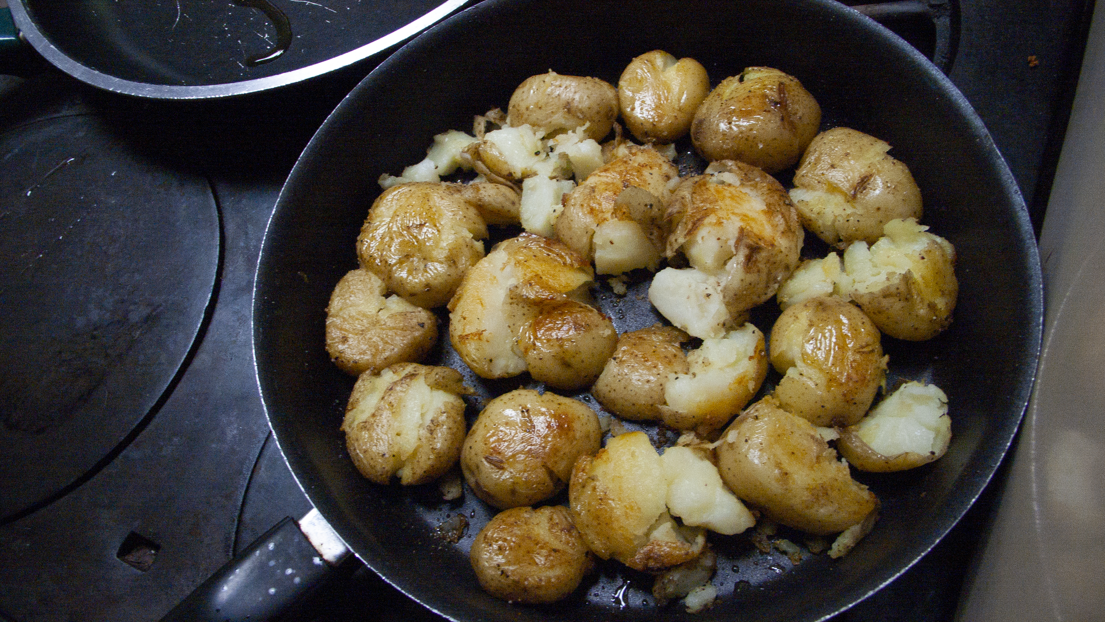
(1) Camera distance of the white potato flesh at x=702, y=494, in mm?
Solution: Approx. 256 millimetres
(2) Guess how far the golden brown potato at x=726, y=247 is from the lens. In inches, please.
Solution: Approx. 10.7 inches
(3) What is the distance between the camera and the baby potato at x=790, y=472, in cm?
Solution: Approx. 25.0 centimetres
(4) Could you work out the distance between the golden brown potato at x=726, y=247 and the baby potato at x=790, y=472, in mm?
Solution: Approx. 80 millimetres
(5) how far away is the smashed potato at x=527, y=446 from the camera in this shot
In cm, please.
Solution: Approx. 26.7 centimetres
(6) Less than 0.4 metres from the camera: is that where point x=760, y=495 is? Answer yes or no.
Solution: Yes
